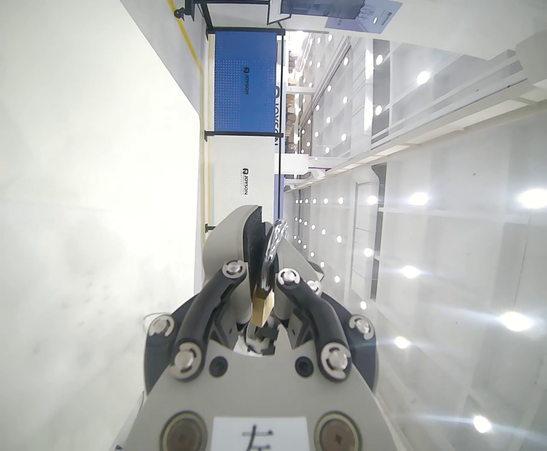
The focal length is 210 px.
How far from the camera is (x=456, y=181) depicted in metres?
4.375

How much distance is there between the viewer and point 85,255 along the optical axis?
0.215m

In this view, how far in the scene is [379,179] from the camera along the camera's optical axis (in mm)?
6447

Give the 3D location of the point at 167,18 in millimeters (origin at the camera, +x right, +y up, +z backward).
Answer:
(-763, 1605, -1458)

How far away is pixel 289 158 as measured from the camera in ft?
26.054

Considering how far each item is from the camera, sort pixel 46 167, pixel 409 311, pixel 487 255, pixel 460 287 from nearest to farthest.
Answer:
pixel 46 167 → pixel 487 255 → pixel 460 287 → pixel 409 311

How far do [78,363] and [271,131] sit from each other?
305.4 cm

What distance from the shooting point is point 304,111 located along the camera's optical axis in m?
8.294

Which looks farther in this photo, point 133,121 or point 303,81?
point 303,81

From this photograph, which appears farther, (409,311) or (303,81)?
(303,81)

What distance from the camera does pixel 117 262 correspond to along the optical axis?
27.2 centimetres

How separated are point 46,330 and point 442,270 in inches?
255.12

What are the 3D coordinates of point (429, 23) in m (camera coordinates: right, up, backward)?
(2.022, 2.502, -2.218)

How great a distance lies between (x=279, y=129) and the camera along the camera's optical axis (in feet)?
9.400

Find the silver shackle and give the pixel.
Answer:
[274, 247]

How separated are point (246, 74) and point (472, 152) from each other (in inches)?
191.48

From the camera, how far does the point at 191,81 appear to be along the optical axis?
6.985 ft

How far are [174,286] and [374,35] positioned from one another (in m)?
3.926
